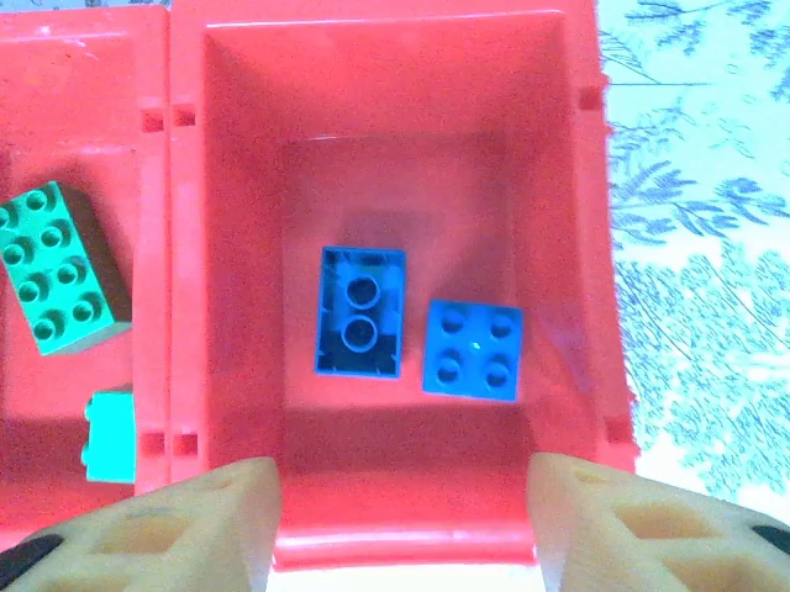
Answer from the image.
Suppose the blue brick located at column 363, row 280 stays put and the green brick located at column 67, row 283 gets nudged toward it. Seen from the camera, does the green brick located at column 67, row 283 slide left or right?
Right
If the blue brick located at column 363, row 280 tows the green brick located at column 67, row 283 behind it, which way is the pair heading in the image, right or left?
Right
